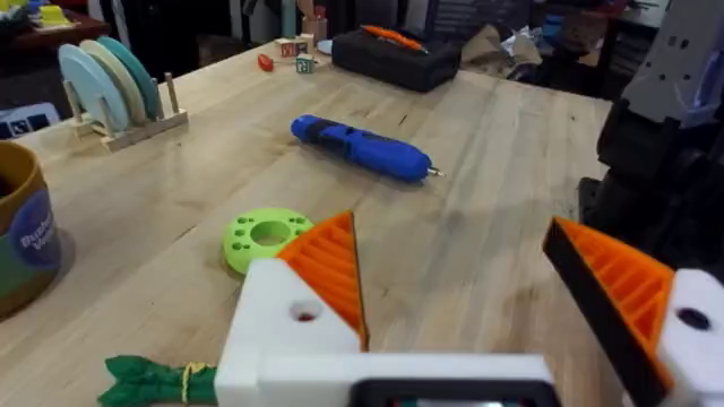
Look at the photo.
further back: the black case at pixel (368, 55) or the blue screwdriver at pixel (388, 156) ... The black case
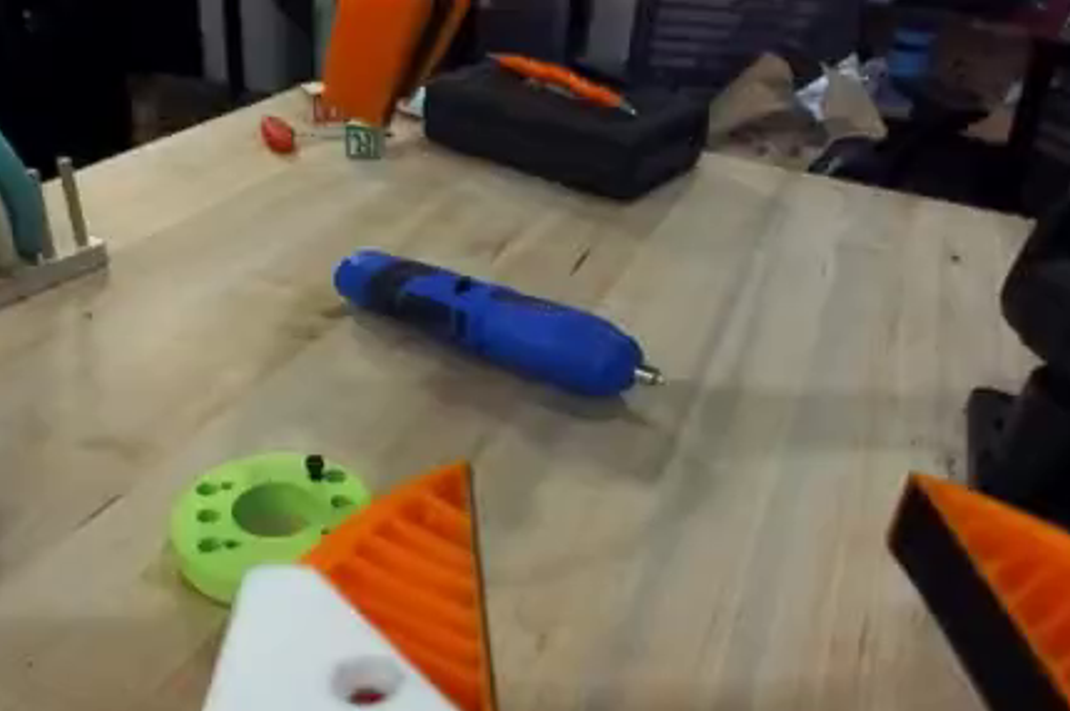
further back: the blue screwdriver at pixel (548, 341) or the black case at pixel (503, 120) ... The black case
